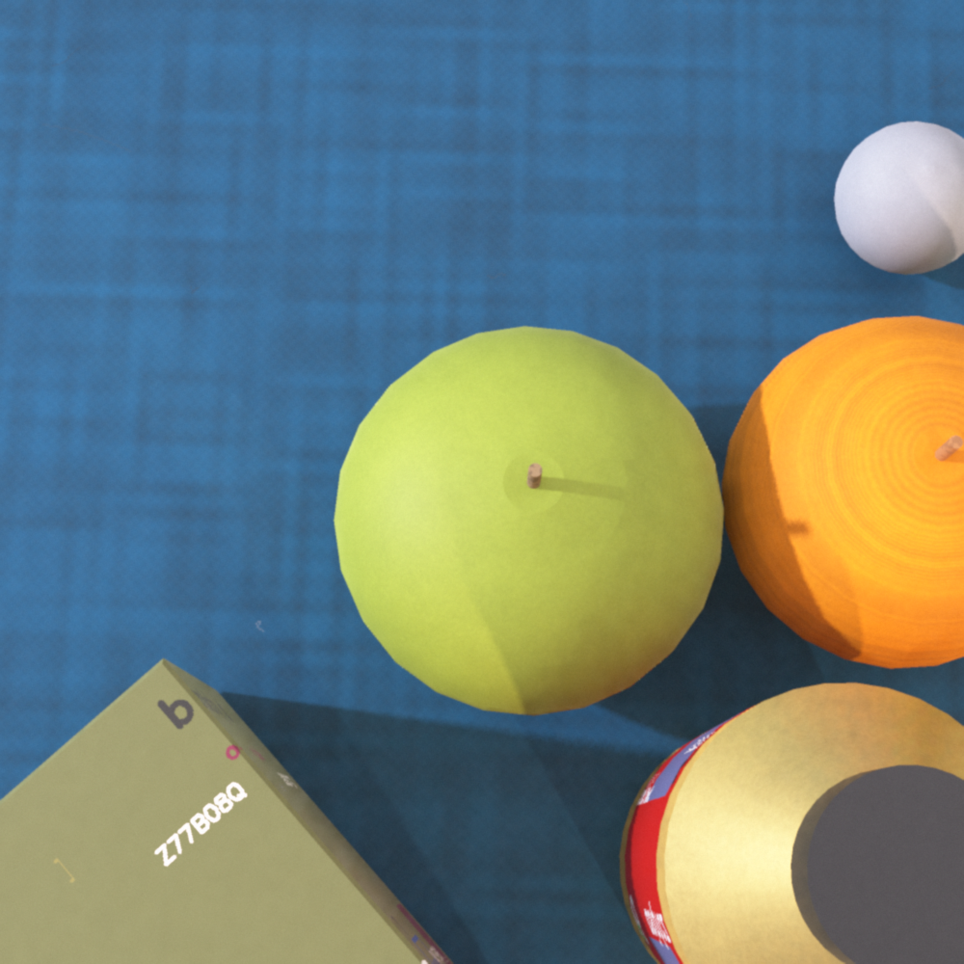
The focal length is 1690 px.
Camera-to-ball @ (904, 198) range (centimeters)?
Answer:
Roughly 36.6 cm.
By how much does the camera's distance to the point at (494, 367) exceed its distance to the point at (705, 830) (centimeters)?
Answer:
Roughly 5.3 cm.
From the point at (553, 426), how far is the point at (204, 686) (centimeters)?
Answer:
Roughly 9.5 cm.
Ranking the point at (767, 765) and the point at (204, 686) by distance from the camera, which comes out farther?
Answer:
The point at (204, 686).
